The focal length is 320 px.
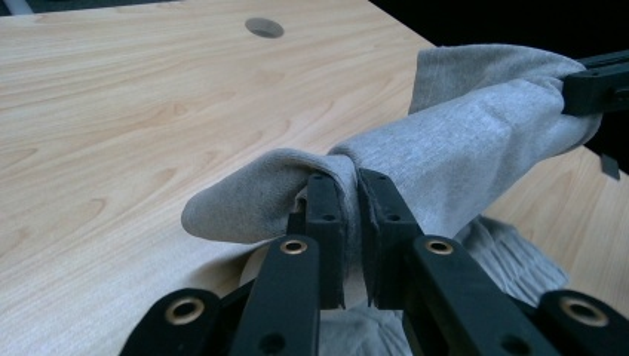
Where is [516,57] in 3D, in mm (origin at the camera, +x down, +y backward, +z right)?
(-72, -190, 120)

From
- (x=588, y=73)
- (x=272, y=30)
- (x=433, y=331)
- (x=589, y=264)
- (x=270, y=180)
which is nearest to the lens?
(x=433, y=331)

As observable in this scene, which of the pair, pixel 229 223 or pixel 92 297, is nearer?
pixel 229 223

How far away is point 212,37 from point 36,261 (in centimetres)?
28.4

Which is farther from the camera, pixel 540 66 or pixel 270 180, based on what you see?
pixel 540 66

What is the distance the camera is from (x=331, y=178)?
100 mm

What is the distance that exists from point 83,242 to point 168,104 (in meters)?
0.139

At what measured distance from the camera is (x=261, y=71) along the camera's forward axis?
1.156 ft

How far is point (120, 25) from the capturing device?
1.112 feet

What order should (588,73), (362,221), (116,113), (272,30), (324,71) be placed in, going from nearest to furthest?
1. (362,221)
2. (588,73)
3. (116,113)
4. (324,71)
5. (272,30)

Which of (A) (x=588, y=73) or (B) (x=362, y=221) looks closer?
(B) (x=362, y=221)

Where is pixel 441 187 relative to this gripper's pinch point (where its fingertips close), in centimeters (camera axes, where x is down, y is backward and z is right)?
(-0.4, -1.4, 4.1)

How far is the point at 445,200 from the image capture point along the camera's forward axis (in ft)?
0.446

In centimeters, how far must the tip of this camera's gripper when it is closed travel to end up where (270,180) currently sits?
2.8

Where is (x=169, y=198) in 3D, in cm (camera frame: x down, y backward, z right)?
(1.4, -22.9, -10.3)

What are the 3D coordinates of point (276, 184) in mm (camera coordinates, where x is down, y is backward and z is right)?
(2, -119, -14)

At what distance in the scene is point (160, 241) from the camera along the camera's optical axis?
20.8 cm

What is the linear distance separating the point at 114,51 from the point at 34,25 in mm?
74

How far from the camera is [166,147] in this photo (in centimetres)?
25.6

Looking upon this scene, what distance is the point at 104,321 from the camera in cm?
17.3

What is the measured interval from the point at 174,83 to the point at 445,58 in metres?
0.239

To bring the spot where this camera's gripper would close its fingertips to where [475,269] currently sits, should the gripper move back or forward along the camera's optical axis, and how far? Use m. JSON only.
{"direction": "back", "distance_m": 0.051}

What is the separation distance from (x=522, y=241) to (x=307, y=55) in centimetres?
30.6

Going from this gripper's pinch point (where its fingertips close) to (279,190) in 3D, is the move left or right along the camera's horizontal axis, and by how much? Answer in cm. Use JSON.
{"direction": "left", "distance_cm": 2.3}

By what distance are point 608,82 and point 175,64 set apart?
0.338 meters

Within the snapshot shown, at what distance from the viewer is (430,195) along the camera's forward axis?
0.407 ft

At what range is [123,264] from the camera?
0.634ft
